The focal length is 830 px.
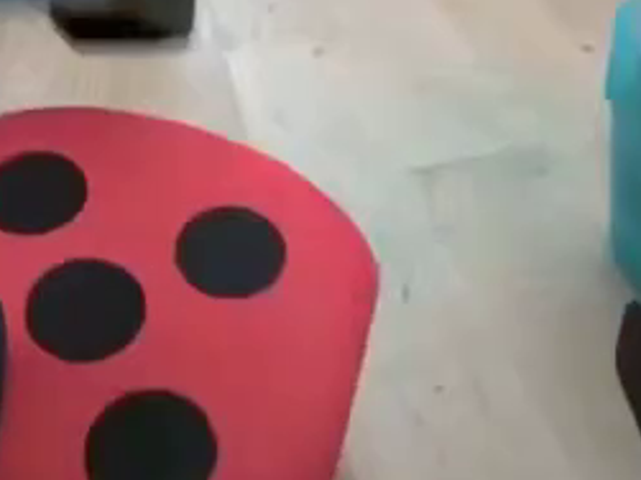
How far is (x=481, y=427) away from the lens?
19.2cm

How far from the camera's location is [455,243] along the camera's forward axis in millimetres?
233

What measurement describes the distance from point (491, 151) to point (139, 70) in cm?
13.2

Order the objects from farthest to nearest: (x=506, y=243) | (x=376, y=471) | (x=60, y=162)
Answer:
(x=506, y=243) > (x=376, y=471) > (x=60, y=162)

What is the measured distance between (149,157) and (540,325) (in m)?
0.125

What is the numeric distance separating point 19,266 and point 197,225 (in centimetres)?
2.5

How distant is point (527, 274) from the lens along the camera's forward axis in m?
0.224

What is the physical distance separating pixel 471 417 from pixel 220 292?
4.08 inches

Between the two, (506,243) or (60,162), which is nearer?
(60,162)

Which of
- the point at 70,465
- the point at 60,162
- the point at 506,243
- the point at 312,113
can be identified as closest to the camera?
the point at 70,465

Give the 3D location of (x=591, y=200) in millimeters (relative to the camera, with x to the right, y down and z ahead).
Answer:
(76, -12, 244)

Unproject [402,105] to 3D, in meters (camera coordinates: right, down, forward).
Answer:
(0.027, -0.045, 0.280)

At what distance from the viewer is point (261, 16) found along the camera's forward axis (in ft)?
1.073

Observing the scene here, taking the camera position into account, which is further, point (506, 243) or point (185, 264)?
point (506, 243)

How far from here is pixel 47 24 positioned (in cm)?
33.1

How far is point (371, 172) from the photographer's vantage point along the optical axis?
10.10 inches

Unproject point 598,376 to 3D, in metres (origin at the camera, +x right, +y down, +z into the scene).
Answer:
(0.064, 0.031, 0.201)

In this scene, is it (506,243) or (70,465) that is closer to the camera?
(70,465)

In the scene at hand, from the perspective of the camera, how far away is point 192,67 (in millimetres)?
303

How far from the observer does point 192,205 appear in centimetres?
11.6

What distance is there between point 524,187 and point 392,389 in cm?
8.2

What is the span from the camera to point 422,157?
0.261m
